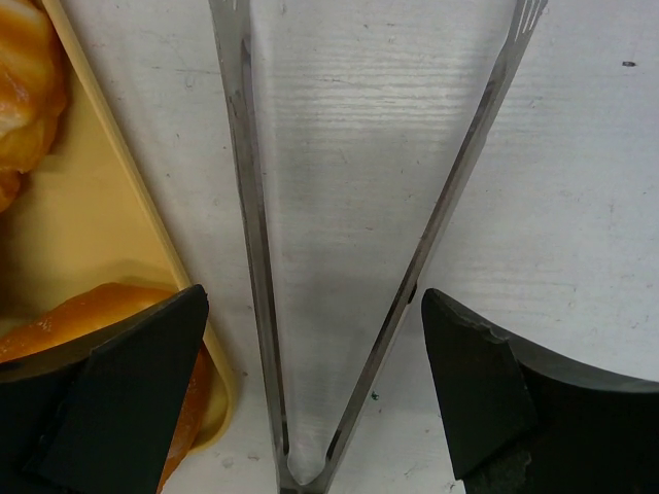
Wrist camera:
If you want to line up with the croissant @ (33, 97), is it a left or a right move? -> Left, no doubt.
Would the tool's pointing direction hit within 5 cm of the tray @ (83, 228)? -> no
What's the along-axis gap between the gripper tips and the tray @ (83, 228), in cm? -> Approximately 4.1 cm.
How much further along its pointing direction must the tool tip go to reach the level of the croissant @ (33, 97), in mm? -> I'd say 53 mm.
